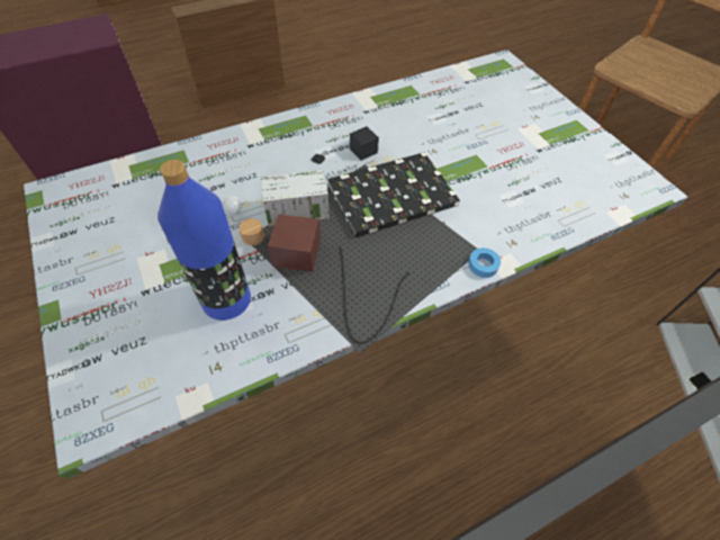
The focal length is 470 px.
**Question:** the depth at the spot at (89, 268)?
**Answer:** Roughly 0.867 m

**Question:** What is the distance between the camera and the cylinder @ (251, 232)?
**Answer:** Roughly 0.884 m

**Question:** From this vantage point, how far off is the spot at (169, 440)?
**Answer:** Roughly 1.488 m

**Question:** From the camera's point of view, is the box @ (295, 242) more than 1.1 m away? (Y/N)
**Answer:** N

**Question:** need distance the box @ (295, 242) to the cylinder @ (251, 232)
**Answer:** Roughly 0.107 m

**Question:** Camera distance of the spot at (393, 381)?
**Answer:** Roughly 1.615 m

